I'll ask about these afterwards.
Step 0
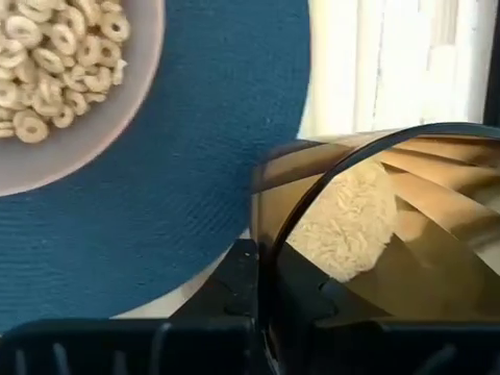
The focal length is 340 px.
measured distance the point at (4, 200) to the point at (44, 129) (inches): 2
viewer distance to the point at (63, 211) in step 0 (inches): 8
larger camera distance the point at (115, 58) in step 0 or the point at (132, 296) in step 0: point at (132, 296) in step 0
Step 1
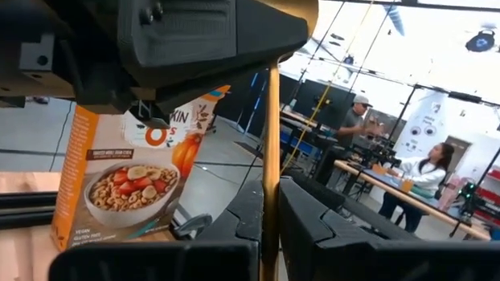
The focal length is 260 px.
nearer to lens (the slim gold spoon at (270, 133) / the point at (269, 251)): point at (269, 251)
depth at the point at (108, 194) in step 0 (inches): 9
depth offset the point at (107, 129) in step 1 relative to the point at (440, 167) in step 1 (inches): -96
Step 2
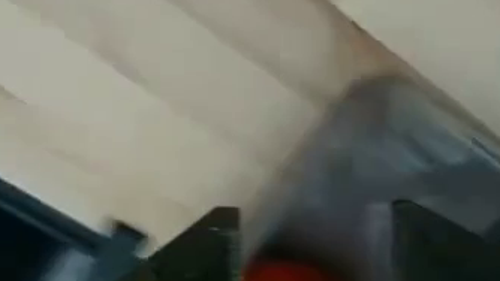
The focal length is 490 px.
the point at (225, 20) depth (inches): 9
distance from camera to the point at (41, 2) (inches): 10
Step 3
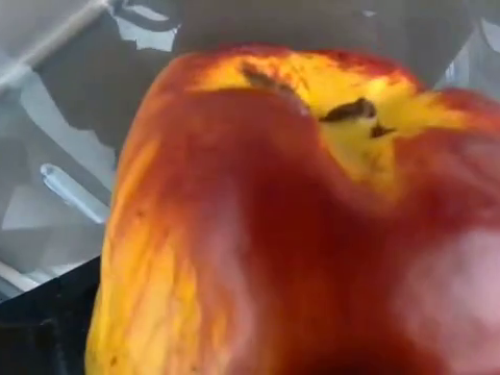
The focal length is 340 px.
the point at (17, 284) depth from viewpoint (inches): 5
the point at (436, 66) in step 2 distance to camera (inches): 9
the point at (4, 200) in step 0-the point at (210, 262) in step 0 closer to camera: point at (4, 200) in step 0
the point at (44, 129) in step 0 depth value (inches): 7
